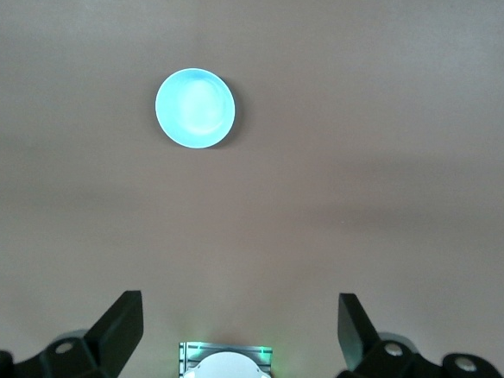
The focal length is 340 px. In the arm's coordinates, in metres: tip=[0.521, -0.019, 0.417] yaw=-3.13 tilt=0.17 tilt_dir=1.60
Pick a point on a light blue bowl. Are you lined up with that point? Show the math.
Light blue bowl: pixel (195, 103)
Where the gripper would land: (255, 144)
Gap right in the image ≈ -0.095 m
Gap up in the image ≈ 0.068 m
Image right, in the arm's axes = (cos(yaw), sin(yaw)) = (cos(-3.13), sin(-3.13)) = (-1.000, -0.012)
Image up, in the arm's axes = (-sin(yaw), cos(yaw)) = (0.012, -1.000)
Move = gap right * image right + gap up * image up = -0.095 * (-1.000, -0.012) + 0.068 * (0.012, -1.000) = (0.096, -0.067) m
New position = tip + move = (0.521, -0.019) + (0.096, -0.067) = (0.617, -0.086) m
Length of the move = sqrt(0.096^2 + (-0.067)^2) = 0.117 m
Lined up (within 0.02 m)? 0.117 >= 0.02, so no
